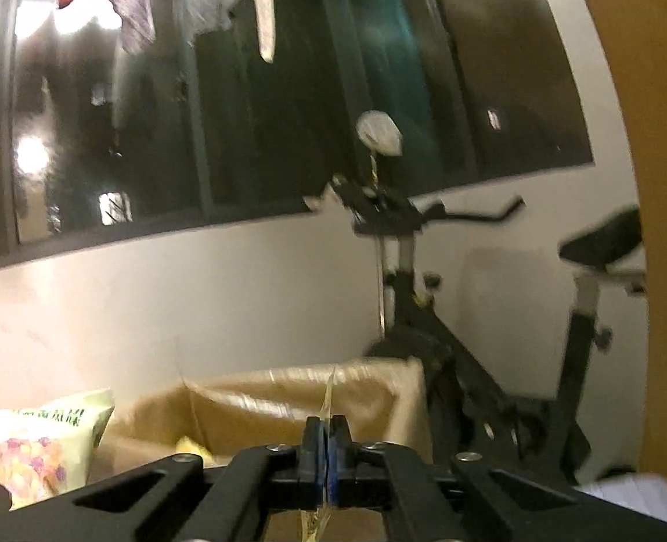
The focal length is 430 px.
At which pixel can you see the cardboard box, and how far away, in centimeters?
(267, 404), 46.4 centimeters

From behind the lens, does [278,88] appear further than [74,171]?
Yes

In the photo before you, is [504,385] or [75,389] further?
[504,385]

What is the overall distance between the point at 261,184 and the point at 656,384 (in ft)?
4.97

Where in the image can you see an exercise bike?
(473, 378)

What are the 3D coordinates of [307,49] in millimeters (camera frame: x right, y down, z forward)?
(-116, -1070, 1896)

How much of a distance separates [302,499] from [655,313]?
58.4 cm

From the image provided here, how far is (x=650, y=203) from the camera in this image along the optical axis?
17.95 inches

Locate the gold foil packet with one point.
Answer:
[328,400]

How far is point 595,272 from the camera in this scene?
83.0cm

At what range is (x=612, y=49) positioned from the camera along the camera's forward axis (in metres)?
0.45

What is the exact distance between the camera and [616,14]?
421 millimetres

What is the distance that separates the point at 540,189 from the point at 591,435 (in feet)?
2.50

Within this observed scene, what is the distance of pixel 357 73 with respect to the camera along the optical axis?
77.27 inches

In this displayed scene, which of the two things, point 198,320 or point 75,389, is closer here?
point 75,389

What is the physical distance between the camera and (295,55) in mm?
1858

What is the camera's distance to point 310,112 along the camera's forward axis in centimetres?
186.4

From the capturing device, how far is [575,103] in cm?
109.5

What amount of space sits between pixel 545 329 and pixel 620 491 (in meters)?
0.87

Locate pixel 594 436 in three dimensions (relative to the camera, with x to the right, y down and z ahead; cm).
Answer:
(80.5, 47.9, 108.1)
